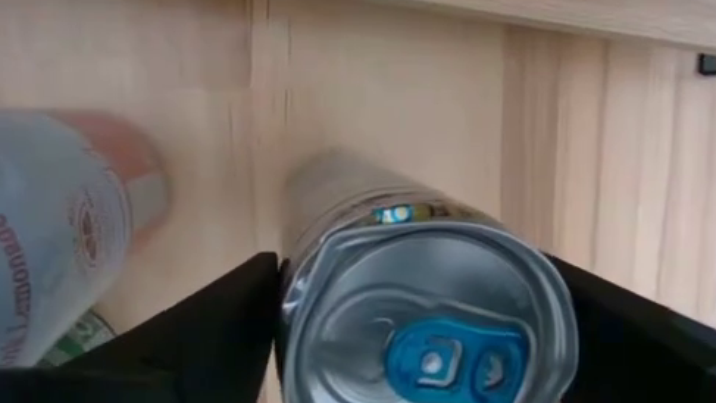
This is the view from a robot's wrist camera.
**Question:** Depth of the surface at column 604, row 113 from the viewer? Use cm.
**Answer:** 22.0

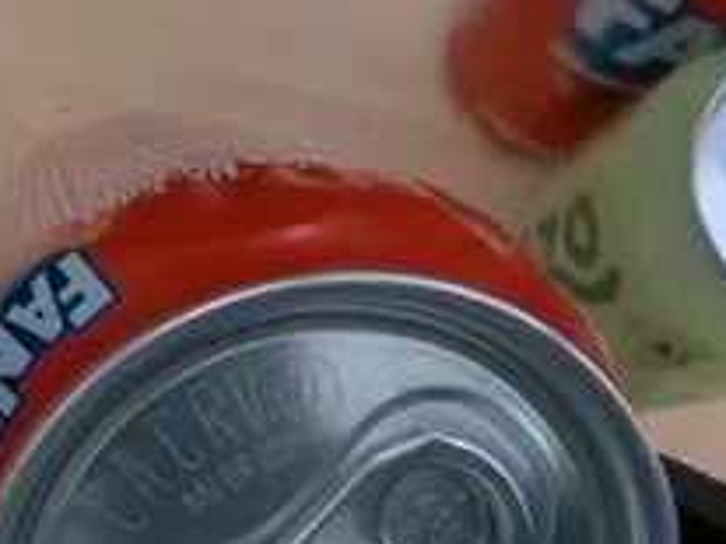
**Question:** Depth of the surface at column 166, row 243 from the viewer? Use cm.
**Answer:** 7.7

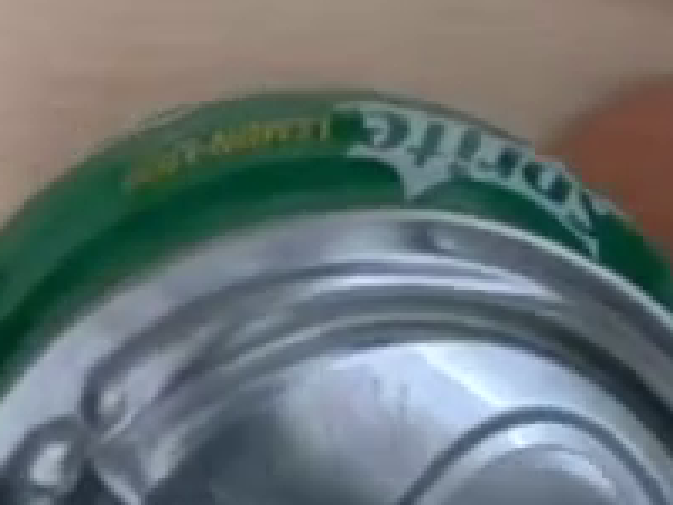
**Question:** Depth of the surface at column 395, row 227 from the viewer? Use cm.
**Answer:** 6.5

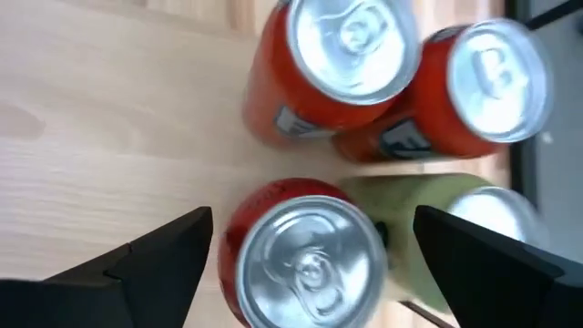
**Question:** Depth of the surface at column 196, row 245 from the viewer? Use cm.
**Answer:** 9.1

